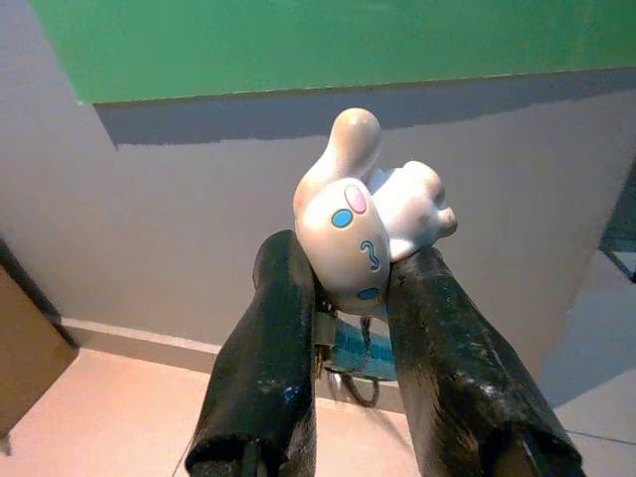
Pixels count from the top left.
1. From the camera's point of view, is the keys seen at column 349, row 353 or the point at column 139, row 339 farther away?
The point at column 139, row 339, it's more distant.
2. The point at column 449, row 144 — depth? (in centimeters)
About 40.2cm from the camera.
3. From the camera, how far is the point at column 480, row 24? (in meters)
Close to 0.322m.
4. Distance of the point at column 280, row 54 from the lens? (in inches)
About 14.8in.
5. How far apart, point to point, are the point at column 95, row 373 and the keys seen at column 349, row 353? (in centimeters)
About 100.3cm.
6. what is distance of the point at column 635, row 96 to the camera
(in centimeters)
About 33.5cm.
